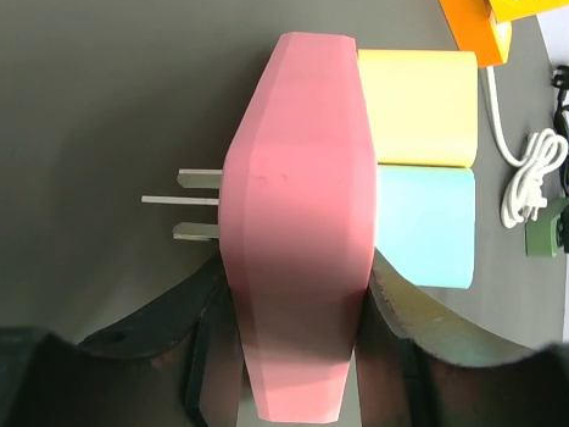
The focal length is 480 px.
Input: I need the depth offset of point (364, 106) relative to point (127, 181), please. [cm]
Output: I'd say -3.4 centimetres.
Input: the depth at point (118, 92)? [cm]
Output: The depth is 14.7 centimetres.
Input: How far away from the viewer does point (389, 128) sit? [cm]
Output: Maybe 16.1 centimetres.
